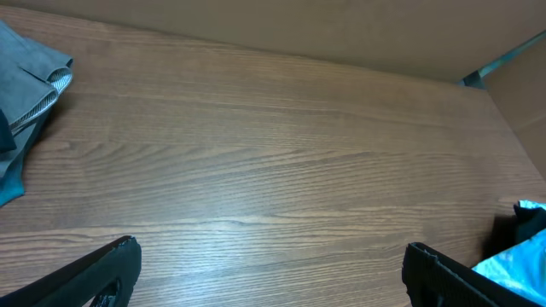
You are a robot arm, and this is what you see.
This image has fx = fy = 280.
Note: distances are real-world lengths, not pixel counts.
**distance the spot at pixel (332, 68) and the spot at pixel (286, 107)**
About 20.2 centimetres

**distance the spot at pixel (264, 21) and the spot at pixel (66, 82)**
About 35.9 centimetres

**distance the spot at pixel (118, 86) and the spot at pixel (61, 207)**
About 20.8 centimetres

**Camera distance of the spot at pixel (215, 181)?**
About 43.3 centimetres

